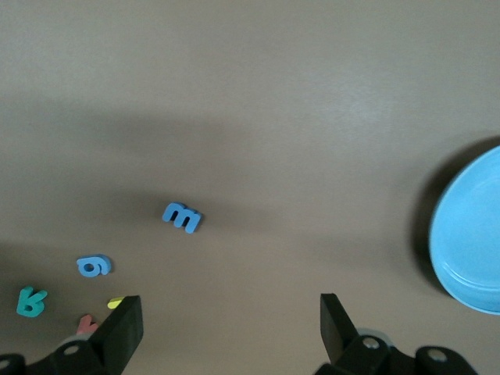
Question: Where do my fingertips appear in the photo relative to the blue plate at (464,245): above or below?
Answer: Below

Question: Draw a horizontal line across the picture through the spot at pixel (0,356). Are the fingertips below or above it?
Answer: Above

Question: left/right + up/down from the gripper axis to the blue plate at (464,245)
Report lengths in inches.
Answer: 9.8 right, 0.9 down

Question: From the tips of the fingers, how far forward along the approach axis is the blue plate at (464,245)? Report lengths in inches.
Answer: 6.5

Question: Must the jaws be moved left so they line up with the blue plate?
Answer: No

